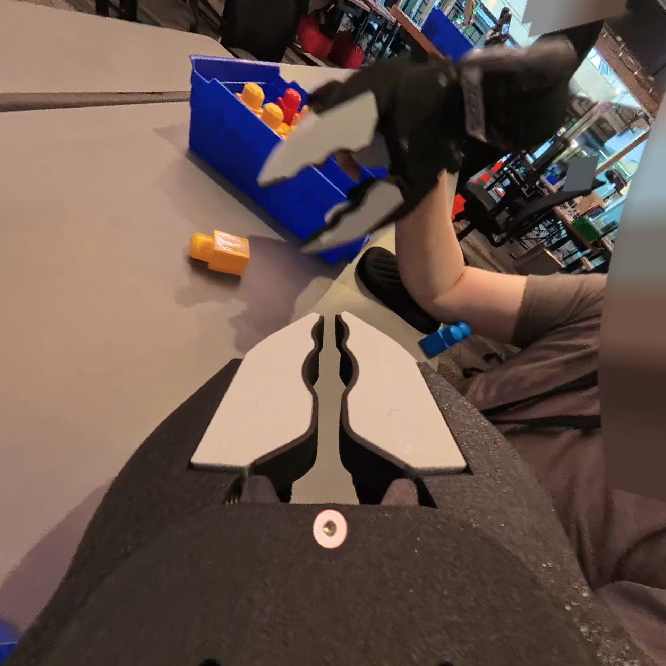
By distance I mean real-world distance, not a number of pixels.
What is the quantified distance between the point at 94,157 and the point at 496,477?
44.0 cm

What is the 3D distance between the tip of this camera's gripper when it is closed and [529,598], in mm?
117

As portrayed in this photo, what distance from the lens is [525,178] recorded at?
165.9cm

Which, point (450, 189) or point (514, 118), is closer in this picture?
point (514, 118)

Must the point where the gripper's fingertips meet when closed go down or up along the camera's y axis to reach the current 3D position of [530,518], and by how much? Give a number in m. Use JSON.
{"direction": "down", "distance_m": 0.045}

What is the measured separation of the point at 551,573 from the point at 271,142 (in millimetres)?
418

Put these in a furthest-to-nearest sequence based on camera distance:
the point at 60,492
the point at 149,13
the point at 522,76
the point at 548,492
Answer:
1. the point at 149,13
2. the point at 548,492
3. the point at 60,492
4. the point at 522,76

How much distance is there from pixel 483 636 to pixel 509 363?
18.15 inches

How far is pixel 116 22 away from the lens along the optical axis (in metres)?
0.46

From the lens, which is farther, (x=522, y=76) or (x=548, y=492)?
(x=548, y=492)

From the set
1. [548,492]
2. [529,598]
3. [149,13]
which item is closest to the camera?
[529,598]

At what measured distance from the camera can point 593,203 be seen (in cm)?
371.2

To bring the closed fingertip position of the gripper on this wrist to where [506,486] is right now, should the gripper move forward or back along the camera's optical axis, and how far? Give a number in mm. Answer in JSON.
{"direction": "back", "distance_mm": 84}

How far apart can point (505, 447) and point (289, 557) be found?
0.181 ft

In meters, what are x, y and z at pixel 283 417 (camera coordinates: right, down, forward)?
(-0.013, 0.023, 0.075)

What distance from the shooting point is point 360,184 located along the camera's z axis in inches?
9.09

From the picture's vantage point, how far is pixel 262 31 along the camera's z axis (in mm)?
1089

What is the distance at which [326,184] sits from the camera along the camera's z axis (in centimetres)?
34.9

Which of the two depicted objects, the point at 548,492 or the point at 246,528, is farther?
the point at 548,492

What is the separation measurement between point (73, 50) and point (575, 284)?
0.74 meters

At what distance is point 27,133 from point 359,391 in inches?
16.62

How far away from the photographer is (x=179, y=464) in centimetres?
6.3

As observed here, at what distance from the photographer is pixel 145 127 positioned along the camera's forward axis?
0.37 metres

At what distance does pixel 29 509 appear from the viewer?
0.16m

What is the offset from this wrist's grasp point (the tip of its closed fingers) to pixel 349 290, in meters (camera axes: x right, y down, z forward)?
(0.027, -0.059, 0.289)

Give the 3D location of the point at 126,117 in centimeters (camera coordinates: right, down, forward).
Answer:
(-26.6, -27.7, 35.9)

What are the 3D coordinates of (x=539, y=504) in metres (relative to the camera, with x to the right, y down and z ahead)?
(0.043, 0.035, 0.058)
